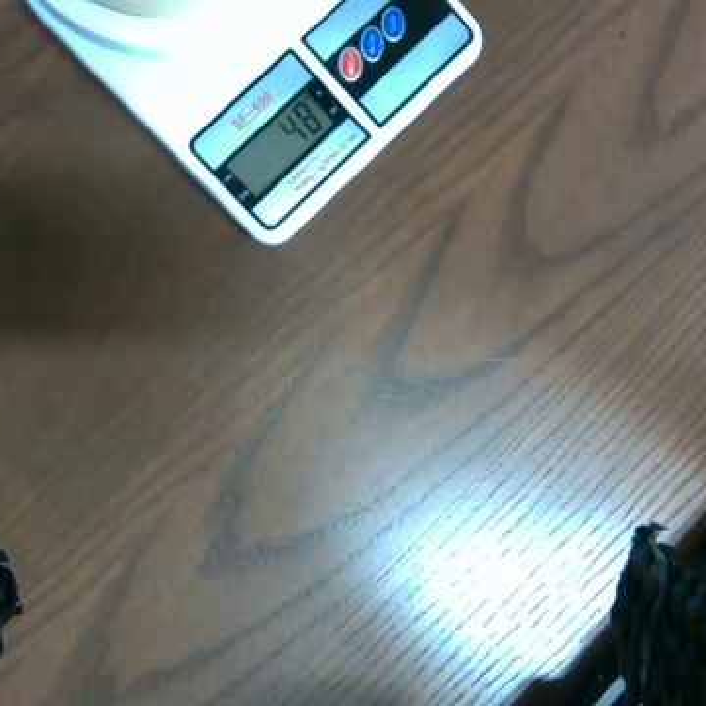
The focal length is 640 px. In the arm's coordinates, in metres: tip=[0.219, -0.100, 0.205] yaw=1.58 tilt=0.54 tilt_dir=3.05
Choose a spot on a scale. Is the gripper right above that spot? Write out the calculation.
Scale: pixel (277, 87)
Going straight down, the gripper lands at: (291, 459)
Error right in the picture ≈ -0.009 m
Error up in the picture ≈ 0.174 m
Picture right, in the arm's axes = (cos(yaw), sin(yaw)) = (cos(1.58), sin(1.58)) = (-0.009, 1.000)
Picture up, in the arm's axes = (-sin(yaw), cos(yaw)) = (-1.000, -0.009)
Move = error right * picture right + error up * picture up = -0.009 * (-0.009, 1.000) + 0.174 * (-1.000, -0.009) = (-0.174, -0.011) m
Target = tip + move = (0.219, -0.100) + (-0.174, -0.011) = (0.045, -0.111) m
Distance to move = sqrt((-0.174)^2 + (-0.011)^2) = 0.174 m
Lined up (within 0.02 m)? 0.174 >= 0.02, so no
